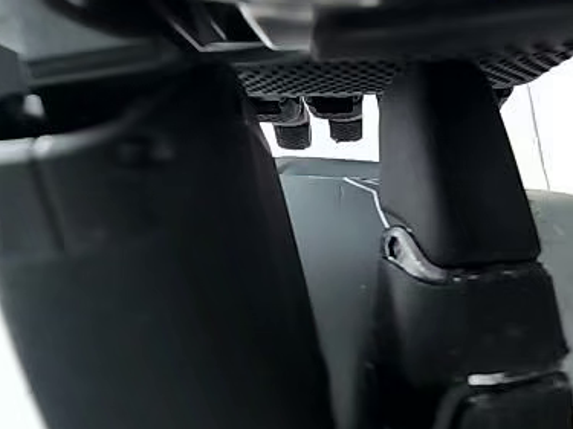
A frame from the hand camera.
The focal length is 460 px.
| distance from camera to the spot at pixel (318, 0) | 0.047 m |
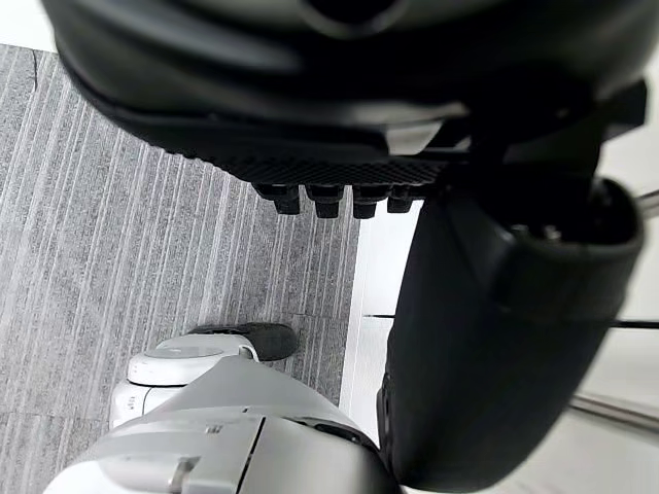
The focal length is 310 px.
| distance from camera to the spot at pixel (88, 384) | 0.521 m |
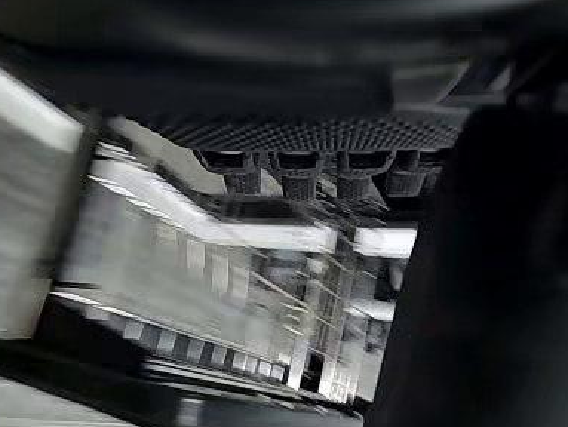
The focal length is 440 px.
| distance from camera to the spot at pixel (137, 107) | 0.067 m |
